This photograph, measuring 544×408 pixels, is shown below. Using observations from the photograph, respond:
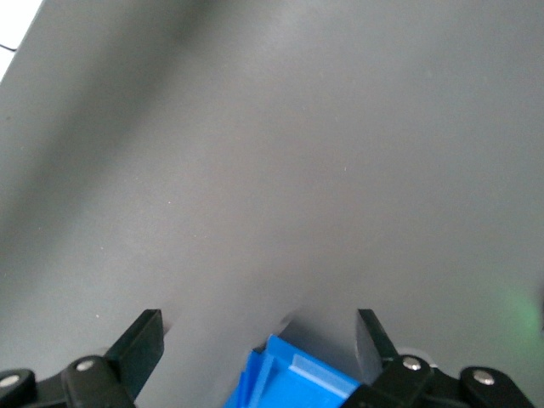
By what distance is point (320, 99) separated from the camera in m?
0.502

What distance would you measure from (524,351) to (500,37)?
551 mm

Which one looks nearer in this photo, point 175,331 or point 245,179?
point 245,179

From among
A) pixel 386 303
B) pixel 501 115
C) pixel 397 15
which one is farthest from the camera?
pixel 386 303

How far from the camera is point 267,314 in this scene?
587mm

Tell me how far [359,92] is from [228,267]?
35.5 cm

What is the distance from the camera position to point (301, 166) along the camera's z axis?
526mm

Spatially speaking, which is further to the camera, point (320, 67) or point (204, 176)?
point (204, 176)

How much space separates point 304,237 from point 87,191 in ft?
1.197

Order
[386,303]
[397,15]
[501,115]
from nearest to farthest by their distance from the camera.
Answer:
[397,15], [501,115], [386,303]

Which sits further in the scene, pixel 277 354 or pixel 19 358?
pixel 19 358

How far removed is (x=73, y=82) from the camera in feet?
1.622

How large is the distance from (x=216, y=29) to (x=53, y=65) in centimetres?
25.1

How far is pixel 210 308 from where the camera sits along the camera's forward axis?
586 millimetres

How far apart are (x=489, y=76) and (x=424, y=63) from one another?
0.102 meters

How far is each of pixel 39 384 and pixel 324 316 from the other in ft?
1.743

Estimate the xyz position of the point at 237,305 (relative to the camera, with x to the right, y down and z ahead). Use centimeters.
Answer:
(-6.5, 17.8, 58.3)

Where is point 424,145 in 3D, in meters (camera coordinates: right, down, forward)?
(0.238, -0.094, 0.519)

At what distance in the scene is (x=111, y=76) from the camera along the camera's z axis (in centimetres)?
49.3

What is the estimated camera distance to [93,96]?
49.9 centimetres

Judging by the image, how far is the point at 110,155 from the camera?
0.521 metres

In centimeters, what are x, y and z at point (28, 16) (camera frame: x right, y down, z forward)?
(-35.4, -27.2, 47.2)

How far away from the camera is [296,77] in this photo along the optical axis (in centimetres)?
49.5
